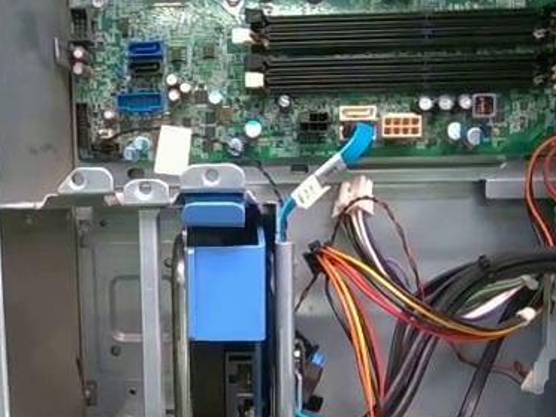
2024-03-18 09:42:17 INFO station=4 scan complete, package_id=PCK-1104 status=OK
What depth would a depth sensor at the camera report for pixel (322, 381) (centimeters)?
Answer: ~31.8 centimetres
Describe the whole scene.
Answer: An open computer case is seen from above, with a green motherboard along the top. Below it, a blue plastic bracket sits in a metal bay on the left, and a bundle of multicoloured and black cables lies on the right. A bright blue cable with a white label runs from the board down into the bay area.
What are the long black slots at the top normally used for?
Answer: Holding memory (RAM) modules
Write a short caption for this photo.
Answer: The inside of an open desktop computer, with a green circuit board above a metal bay and bundled cables.
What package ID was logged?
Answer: PCK-1104
how much further is pixel (68, 72) than the point at (224, 286) from the cam
In centimeters, please.
Answer: ~13.3 centimetres
